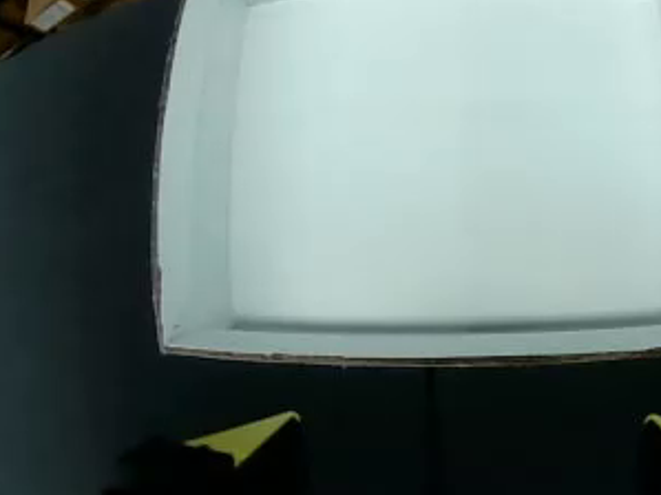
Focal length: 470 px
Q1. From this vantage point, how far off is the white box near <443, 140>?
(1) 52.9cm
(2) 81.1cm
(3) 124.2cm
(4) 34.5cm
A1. 4

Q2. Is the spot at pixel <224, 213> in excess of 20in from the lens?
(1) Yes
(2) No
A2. 2

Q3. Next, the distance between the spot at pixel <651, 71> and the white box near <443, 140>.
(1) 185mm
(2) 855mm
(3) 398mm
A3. 1

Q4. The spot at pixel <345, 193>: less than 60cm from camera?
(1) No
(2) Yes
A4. 2

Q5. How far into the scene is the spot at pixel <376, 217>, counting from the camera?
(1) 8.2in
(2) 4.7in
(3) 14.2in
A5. 3

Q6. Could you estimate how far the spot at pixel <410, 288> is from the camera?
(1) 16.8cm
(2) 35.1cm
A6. 2

